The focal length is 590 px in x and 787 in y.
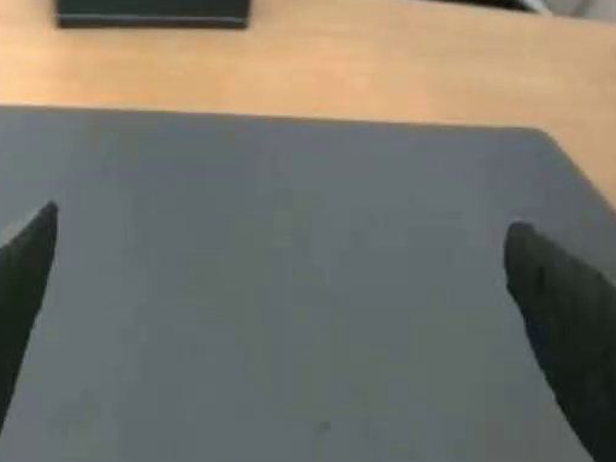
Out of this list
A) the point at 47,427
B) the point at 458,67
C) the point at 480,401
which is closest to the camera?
the point at 47,427

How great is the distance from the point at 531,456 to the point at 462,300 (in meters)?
0.098

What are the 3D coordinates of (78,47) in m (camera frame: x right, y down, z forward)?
(-0.217, -0.130, 0.531)

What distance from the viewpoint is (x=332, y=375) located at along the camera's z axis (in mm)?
356

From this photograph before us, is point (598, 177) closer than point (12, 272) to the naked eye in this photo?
No

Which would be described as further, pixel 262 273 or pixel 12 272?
pixel 262 273

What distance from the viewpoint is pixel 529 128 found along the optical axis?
0.632 m

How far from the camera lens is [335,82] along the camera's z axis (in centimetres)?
59.9

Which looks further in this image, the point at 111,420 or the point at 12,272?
the point at 111,420

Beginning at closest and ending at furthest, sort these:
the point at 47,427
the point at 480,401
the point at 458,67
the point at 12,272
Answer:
the point at 12,272 → the point at 47,427 → the point at 480,401 → the point at 458,67

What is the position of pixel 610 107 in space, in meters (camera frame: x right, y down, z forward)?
(0.343, -0.106, 0.722)

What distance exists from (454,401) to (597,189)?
302 mm

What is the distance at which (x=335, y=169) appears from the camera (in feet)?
1.627

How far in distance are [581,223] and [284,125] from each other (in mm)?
262

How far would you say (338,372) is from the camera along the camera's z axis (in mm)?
358

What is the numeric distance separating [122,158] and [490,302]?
0.282 metres

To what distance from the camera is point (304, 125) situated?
0.527 metres

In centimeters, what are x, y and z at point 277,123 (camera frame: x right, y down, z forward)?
(-2.9, -7.1, 51.9)

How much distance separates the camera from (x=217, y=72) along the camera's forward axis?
1.821 feet

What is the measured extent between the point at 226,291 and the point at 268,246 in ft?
0.164

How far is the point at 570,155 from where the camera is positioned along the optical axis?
61.8 centimetres

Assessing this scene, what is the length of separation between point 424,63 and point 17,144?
1.457ft

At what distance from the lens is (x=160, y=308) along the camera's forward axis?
1.153 feet
